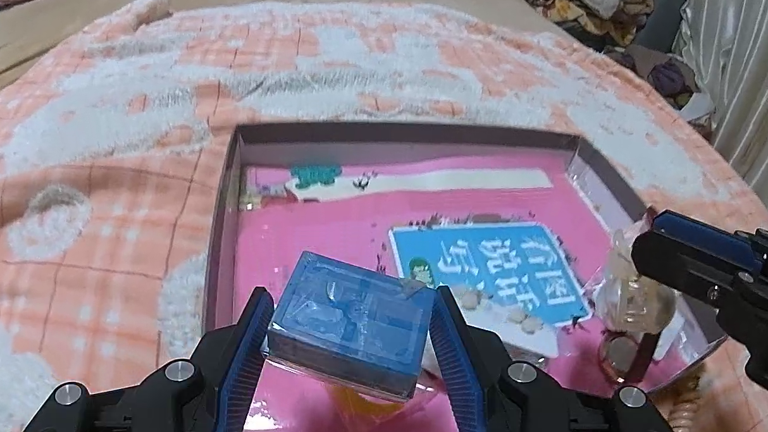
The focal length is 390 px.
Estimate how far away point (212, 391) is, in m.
0.073
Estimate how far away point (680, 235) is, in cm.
12.2
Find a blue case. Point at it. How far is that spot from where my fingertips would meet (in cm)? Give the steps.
Where the fingertips would meet: pixel (347, 305), depth ~ 13.1 cm
Blue case: pixel (347, 324), depth ~ 9.7 cm
Ahead = object depth - fingertip depth = 9.7 - 13.1 = -3.4 cm
Right of the fingertips ~ 0.0 cm
Down from the fingertips ~ -0.3 cm
Total distance = sqrt(ahead**2 + right**2 + down**2) = sqrt((-3.4)**2 + 0.0**2 + (-0.3)**2) = 3.4 cm
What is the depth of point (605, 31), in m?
1.346
